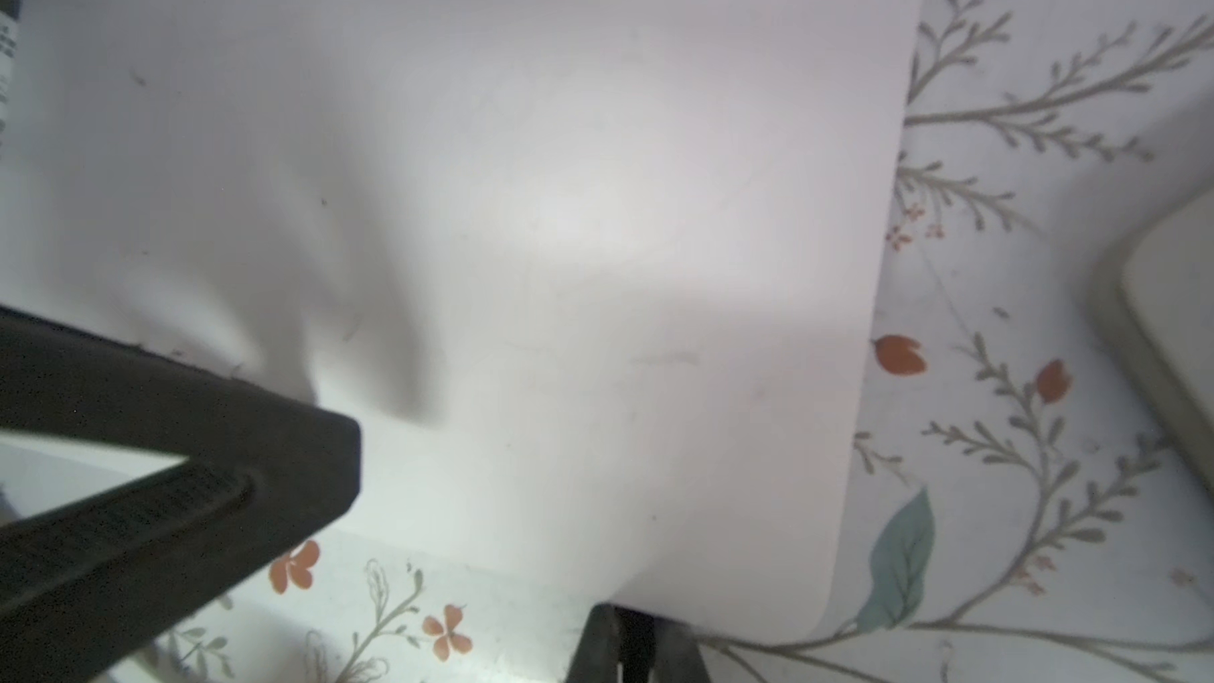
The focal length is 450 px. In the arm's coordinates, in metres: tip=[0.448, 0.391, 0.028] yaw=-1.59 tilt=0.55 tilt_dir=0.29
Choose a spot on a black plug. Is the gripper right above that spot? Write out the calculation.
Black plug: at (635, 647)
Spot straight below the gripper: (641, 628)
Offset right in the image ≈ -0.002 m
Offset up in the image ≈ -0.004 m
Image right, in the arm's axes = (cos(yaw), sin(yaw)) = (cos(-1.59), sin(-1.59)) = (-0.019, -1.000)
Image up, in the arm's axes = (-sin(yaw), cos(yaw)) = (1.000, -0.019)
Move = offset right × image right + offset up × image up = -0.002 × (-0.019, -1.000) + (-0.004) × (1.000, -0.019) = (-0.004, 0.002) m
Goal = tip + move = (0.448, 0.391) + (-0.004, 0.002) = (0.444, 0.393) m
Length of the move = √((-0.004)² + 0.002²) = 0.004 m
Lined up (within 0.02 m)? 0.004 < 0.02, so yes
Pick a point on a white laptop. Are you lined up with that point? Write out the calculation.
White laptop: at (555, 228)
Spot straight below the gripper: (641, 628)
Offset right in the image ≈ -0.013 m
Offset up in the image ≈ 0.076 m
Image right, in the arm's axes = (cos(yaw), sin(yaw)) = (cos(-1.59), sin(-1.59)) = (-0.019, -1.000)
Image up, in the arm's axes = (-sin(yaw), cos(yaw)) = (1.000, -0.019)
Move = offset right × image right + offset up × image up = -0.013 × (-0.019, -1.000) + 0.076 × (1.000, -0.019) = (0.076, 0.012) m
Goal = tip + move = (0.448, 0.391) + (0.076, 0.012) = (0.524, 0.403) m
Length of the move = √(0.076² + 0.012²) = 0.077 m
Lined up (within 0.02 m)? 0.077 ≥ 0.02, so no
